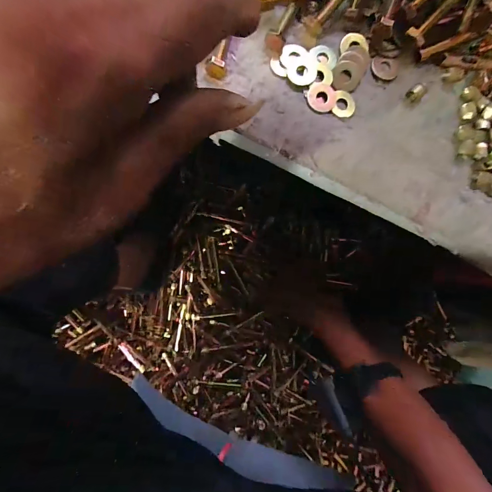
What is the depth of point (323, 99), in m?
0.26
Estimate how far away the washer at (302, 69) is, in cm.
25.9
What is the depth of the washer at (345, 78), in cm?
26.2
